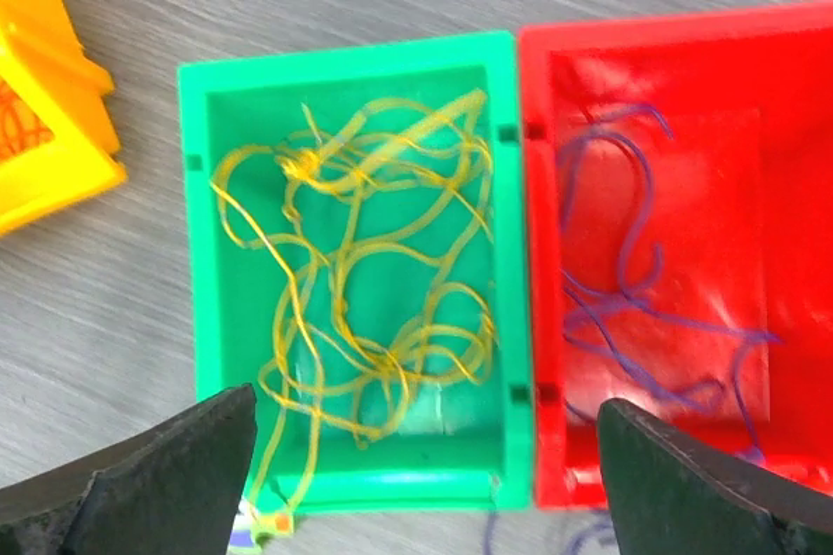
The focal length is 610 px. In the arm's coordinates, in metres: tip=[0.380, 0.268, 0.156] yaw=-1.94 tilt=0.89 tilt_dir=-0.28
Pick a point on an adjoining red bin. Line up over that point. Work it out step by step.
Adjoining red bin: pixel (771, 84)
Going straight down, the gripper lands at: (461, 376)
Gap right in the image ≈ 0.121 m
Gap up in the image ≈ 0.116 m
Image right, in the arm's axes = (cos(yaw), sin(yaw)) = (cos(-1.94), sin(-1.94)) = (-0.361, -0.933)
Image up, in the arm's axes = (-sin(yaw), cos(yaw)) = (0.933, -0.361)
Move = gap right · image right + gap up · image up = 0.121 · (-0.361, -0.933) + 0.116 · (0.933, -0.361) = (0.065, -0.155) m
Target = tip + move = (0.380, 0.268) + (0.065, -0.155) = (0.445, 0.113) m
Distance to move = √(0.065² + (-0.155)²) = 0.168 m
Lined up to begin with (within 0.02 m)? 0.168 ≥ 0.02, so no
